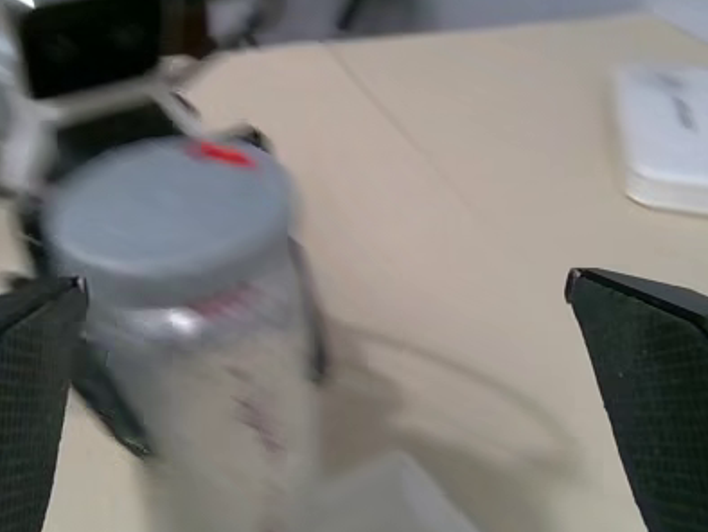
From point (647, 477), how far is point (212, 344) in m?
0.08

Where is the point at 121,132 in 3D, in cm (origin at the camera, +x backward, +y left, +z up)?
(-20.5, 6.9, 4.0)

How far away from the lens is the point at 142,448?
0.16 m

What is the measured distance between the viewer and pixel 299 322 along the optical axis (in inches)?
6.16

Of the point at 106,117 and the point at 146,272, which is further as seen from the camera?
the point at 106,117

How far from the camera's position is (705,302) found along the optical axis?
0.09m

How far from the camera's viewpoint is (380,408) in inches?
14.08

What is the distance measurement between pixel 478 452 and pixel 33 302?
0.29 m

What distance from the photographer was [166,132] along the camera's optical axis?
21.2 cm

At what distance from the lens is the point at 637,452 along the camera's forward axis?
3.57 inches

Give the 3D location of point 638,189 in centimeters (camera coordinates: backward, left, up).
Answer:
(-53.4, -20.3, 5.6)

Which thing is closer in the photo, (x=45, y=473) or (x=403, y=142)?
(x=45, y=473)

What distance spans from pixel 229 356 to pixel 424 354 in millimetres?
258

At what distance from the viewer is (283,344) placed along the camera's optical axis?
0.15 m

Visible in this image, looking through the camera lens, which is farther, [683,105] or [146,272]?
[683,105]

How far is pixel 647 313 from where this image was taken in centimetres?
8.8

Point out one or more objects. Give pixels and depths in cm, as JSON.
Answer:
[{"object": "jar", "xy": [207, 416], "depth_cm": 14.9}]

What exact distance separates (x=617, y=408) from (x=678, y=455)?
0.53 inches
